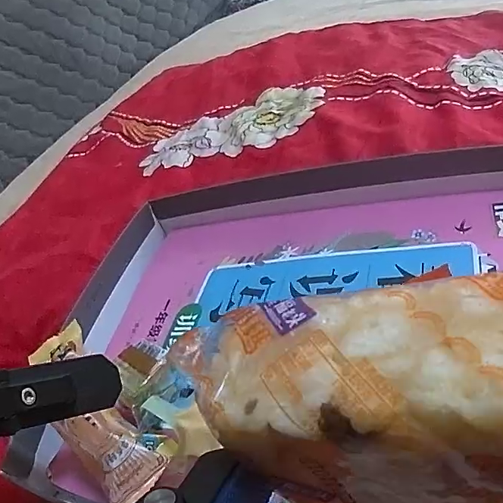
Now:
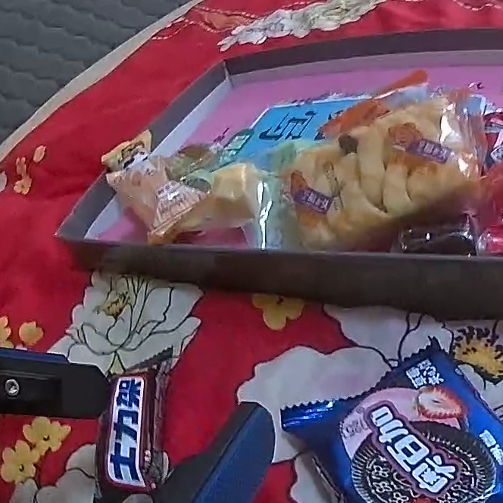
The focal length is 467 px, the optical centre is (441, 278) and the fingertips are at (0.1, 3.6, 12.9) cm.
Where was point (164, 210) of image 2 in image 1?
[122, 483]
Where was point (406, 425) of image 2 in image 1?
out of view
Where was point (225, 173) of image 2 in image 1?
[189, 421]
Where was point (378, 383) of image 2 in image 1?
out of view
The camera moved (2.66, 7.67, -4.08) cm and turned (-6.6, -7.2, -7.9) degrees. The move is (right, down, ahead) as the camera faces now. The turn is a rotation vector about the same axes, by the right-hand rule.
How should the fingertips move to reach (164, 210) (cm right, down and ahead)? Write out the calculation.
In image 1: (122, 483)
Lens distortion: too large to triangulate
Depth ~ 18.9 cm
Right of the camera ~ -13.0 cm
Down from the camera ~ -3.2 cm
Offset = (right, down, depth) - fingertips = (-13.0, -3.2, 18.9) - (0.1, 3.6, 12.9) = (-13.1, -6.8, 6.0) cm
Between the fingers? no
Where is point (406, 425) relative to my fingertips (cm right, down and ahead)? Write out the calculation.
In image 1: out of view, so can't triangulate
Depth ~ 13.9 cm
Right of the camera = (x - centre x) * depth / focal length = (406 - 441) * 13.9 / 467 = -1.0 cm
Down from the camera = (y - centre y) * depth / focal length = (425 - 278) * 13.9 / 467 = 4.4 cm
Offset = (right, down, depth) - fingertips = (-1.0, 4.4, 13.9) - (0.1, 3.6, 12.9) = (-1.1, 0.8, 1.0) cm
Between the fingers? maybe
